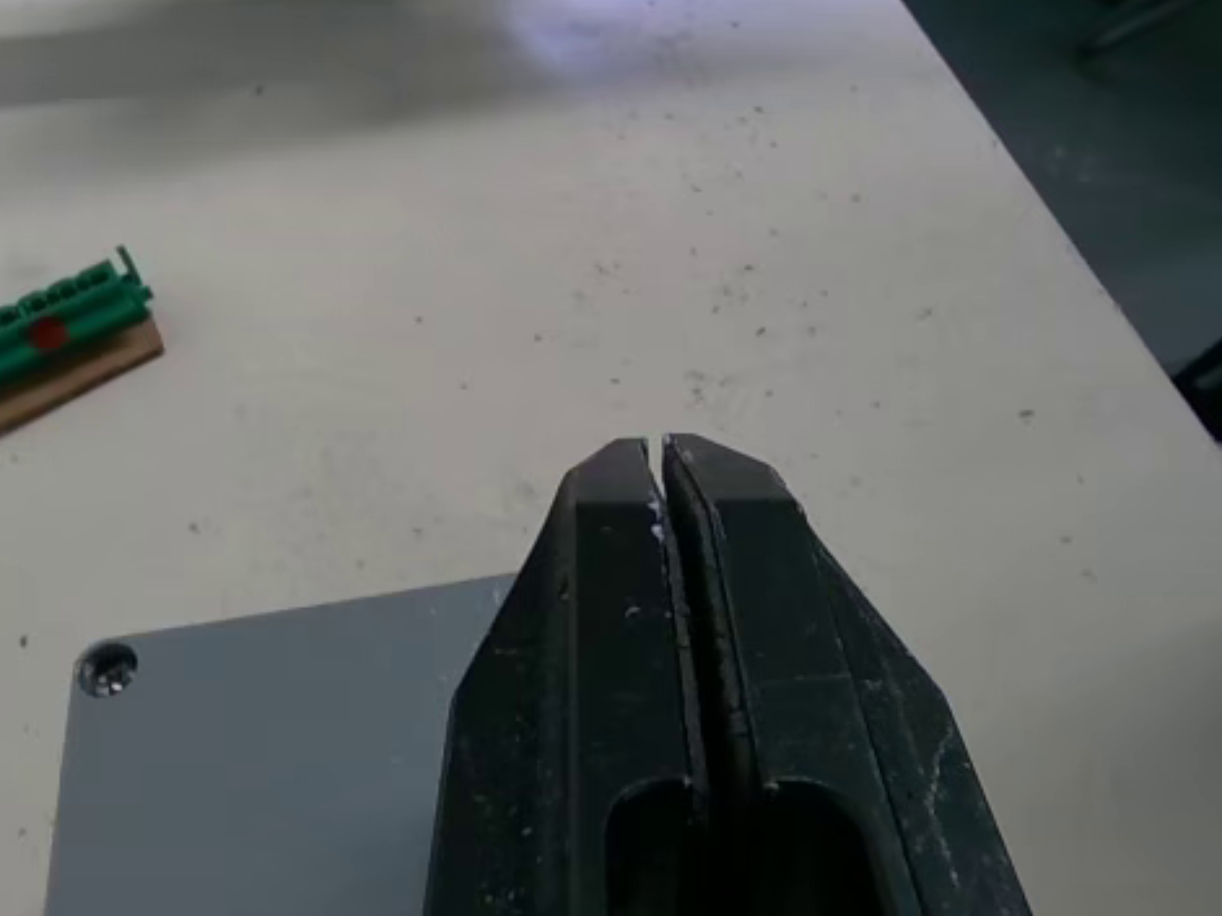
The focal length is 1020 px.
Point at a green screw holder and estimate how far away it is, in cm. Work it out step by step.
Pixel: (81, 310)
Endpoints: (23, 298), (51, 359)
Span in pixels = sqrt((51 - 23)^2 + (359 - 298)^2) = 67 px
Physical span: about 1.5 cm
Distance from the camera = focal length * physical span / span in pixels = 1020 * 1.5 / 67 = 22.8 cm
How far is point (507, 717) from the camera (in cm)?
6.3
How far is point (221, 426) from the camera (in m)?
0.230
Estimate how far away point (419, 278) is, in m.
0.256
